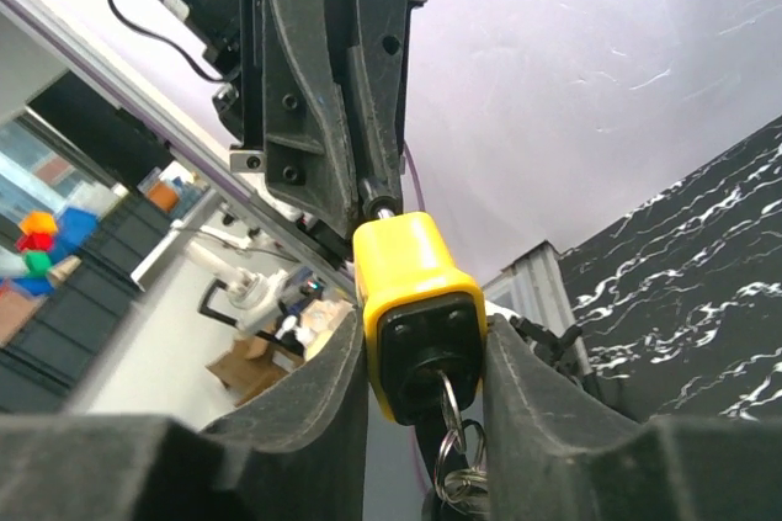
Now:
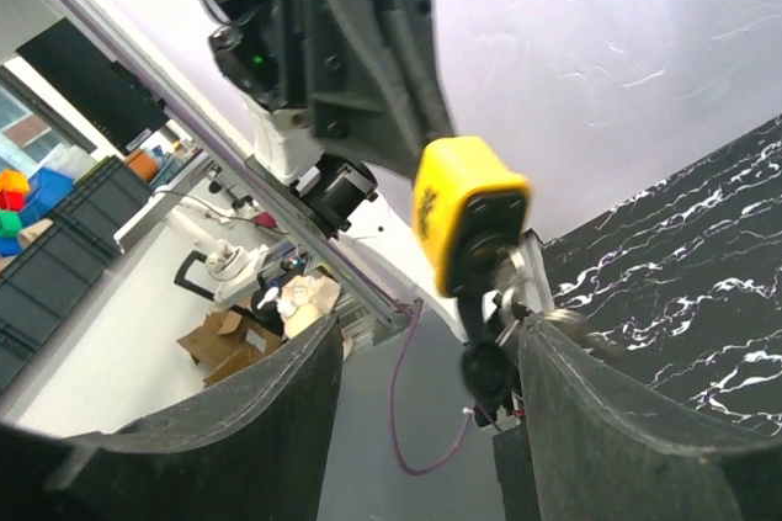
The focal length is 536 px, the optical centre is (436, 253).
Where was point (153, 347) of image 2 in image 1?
[183, 375]
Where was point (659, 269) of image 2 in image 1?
[679, 275]
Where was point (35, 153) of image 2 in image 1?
[64, 190]
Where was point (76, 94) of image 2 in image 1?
[87, 140]
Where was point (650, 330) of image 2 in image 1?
[674, 341]
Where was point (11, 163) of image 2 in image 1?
[42, 201]
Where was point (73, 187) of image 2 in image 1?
[98, 224]
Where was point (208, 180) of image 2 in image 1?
[222, 213]
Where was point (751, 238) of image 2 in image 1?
[774, 238]
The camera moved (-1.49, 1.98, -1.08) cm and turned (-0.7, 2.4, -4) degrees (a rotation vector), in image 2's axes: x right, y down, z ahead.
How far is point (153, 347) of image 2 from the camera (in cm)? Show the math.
Match in image 1: (183, 375)
Lens distortion: small
Without the rotation = (183, 375) rotated by (0.7, -2.4, 4) degrees = (148, 352)
Disparity in x = 148 - 153 = -5 px, too small to triangulate
Depth by eye ≈ 252.0 cm
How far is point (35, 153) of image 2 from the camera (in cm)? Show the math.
Match in image 1: (64, 190)
Lens distortion: small
Without the rotation = (64, 190) rotated by (0.7, -2.4, 4) degrees = (35, 154)
Disparity in y = 154 - 153 = 1 px, too small to triangulate
Depth by eye ≈ 279.2 cm
